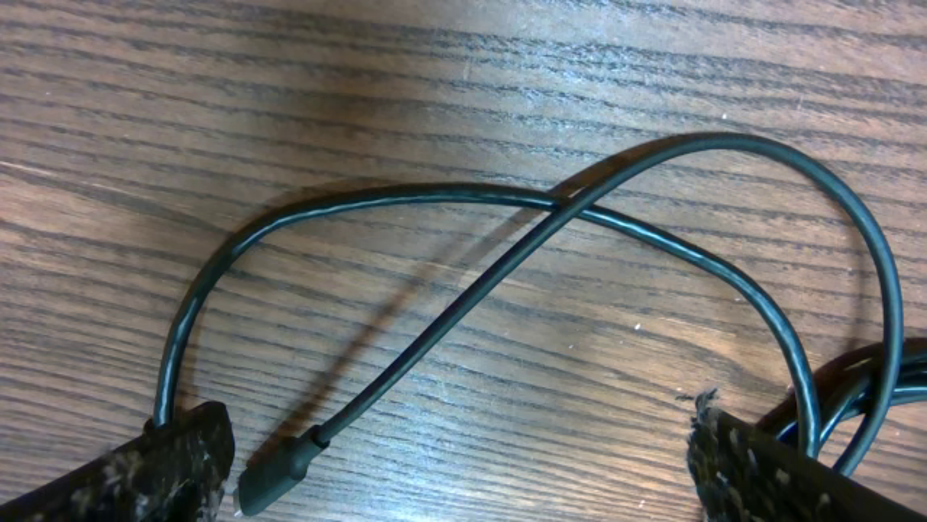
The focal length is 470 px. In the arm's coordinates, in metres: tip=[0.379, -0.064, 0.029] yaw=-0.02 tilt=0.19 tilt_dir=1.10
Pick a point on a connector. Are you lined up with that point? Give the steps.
Connector: at (268, 479)
Where the gripper would land: (451, 349)
Gap right in the picture ≈ -0.050 m
Gap up in the picture ≈ -0.035 m
Picture right, in the arm's axes = (cos(yaw), sin(yaw)) = (cos(-0.02), sin(-0.02)) = (1.000, -0.020)
Picture up, in the arm's axes = (-sin(yaw), cos(yaw)) = (0.020, 1.000)
Move = gap right · picture right + gap up · picture up = -0.050 · (1.000, -0.020) + (-0.035) · (0.020, 1.000) = (-0.051, -0.034) m
Target = tip + move = (0.379, -0.064) + (-0.051, -0.034) = (0.328, -0.098) m
Length of the move = √((-0.051)² + (-0.034)²) = 0.061 m
Lined up (within 0.02 m)? 0.061 ≥ 0.02, so no
